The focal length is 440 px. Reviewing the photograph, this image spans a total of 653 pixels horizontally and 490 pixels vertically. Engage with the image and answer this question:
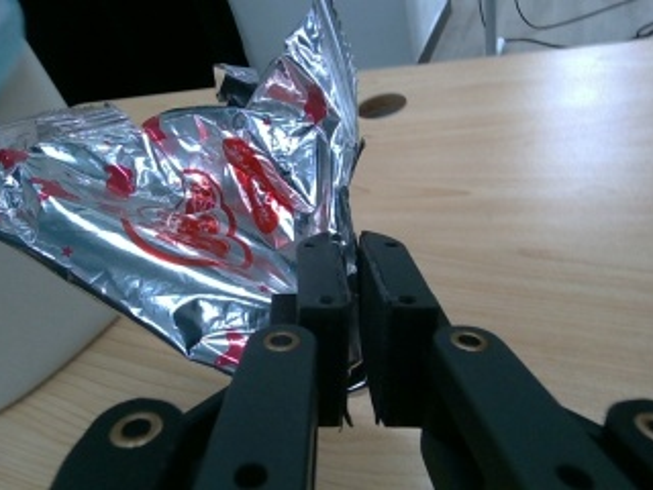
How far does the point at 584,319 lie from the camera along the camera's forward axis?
8.59 inches

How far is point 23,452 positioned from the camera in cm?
24.2

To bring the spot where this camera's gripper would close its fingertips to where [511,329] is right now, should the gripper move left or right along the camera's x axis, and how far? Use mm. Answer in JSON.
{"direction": "right", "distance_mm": 88}

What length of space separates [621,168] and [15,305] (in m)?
0.38

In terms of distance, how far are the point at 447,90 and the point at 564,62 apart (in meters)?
0.10

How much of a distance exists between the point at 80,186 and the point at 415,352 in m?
0.11

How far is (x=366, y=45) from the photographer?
1802mm

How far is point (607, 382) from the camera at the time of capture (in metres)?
0.19

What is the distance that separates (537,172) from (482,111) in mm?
97

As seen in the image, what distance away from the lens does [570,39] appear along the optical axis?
1.75m

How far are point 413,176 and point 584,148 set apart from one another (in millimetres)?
116

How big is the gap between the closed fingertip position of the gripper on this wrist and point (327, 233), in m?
0.01

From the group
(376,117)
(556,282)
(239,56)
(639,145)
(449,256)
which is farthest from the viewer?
(239,56)

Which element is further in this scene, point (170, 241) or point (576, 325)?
point (576, 325)

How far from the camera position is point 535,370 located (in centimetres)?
20.6

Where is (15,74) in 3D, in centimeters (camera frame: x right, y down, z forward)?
(-16.0, -8.8, 22.0)

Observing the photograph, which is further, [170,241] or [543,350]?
[543,350]

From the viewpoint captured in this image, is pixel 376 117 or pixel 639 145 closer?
pixel 639 145

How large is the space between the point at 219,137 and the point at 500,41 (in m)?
1.99

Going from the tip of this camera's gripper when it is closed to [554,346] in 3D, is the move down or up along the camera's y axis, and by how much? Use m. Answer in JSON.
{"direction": "down", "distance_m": 0.039}

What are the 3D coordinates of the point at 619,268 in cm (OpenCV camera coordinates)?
(15.1, 1.2, 23.4)

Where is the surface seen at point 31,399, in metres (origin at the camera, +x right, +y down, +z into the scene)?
(-0.185, 0.097, 0.268)

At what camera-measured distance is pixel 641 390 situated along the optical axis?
189mm

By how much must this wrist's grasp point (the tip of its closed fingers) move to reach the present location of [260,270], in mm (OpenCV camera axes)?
(-22, -2, 4)

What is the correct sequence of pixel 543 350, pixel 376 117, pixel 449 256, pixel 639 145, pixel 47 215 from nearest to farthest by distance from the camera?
pixel 47 215 → pixel 543 350 → pixel 449 256 → pixel 639 145 → pixel 376 117

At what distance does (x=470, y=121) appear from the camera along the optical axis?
1.217ft

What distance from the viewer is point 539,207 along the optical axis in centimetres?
28.0
